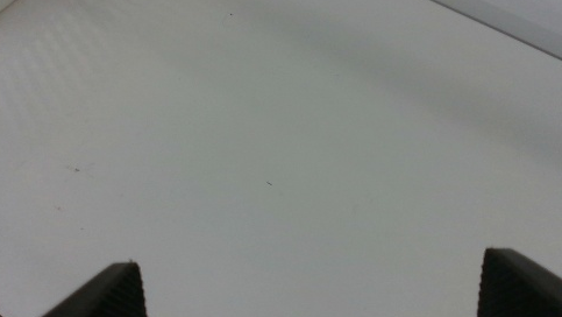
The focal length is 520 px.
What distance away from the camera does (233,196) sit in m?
0.52

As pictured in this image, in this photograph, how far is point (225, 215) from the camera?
20.23 inches

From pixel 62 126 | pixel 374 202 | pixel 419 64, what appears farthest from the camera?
pixel 419 64

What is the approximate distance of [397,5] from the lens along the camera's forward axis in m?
0.65

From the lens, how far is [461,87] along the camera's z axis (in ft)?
1.93

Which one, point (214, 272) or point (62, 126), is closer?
point (214, 272)

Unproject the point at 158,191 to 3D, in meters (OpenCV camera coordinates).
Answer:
(-0.122, 0.033, 0.526)

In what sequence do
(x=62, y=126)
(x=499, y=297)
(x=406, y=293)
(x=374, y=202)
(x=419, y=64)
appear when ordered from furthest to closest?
1. (x=419, y=64)
2. (x=62, y=126)
3. (x=374, y=202)
4. (x=406, y=293)
5. (x=499, y=297)

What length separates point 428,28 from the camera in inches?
24.75

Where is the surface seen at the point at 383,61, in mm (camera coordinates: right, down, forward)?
(117, -111, 604)

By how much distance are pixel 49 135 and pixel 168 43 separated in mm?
166

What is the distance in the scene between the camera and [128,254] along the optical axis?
49.8 centimetres

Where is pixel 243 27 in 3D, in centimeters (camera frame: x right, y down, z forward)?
(-4.4, -15.4, 62.3)

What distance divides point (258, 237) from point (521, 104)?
1.061 feet

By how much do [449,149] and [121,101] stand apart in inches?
13.94

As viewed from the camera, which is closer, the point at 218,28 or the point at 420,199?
the point at 420,199

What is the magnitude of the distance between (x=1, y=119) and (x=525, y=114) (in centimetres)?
56.2

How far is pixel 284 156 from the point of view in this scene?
0.54 metres

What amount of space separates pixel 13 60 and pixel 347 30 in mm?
383

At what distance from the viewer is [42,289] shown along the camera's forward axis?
48.5cm

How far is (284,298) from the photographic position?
1.563ft

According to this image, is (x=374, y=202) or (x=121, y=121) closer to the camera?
(x=374, y=202)

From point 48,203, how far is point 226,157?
0.18 metres
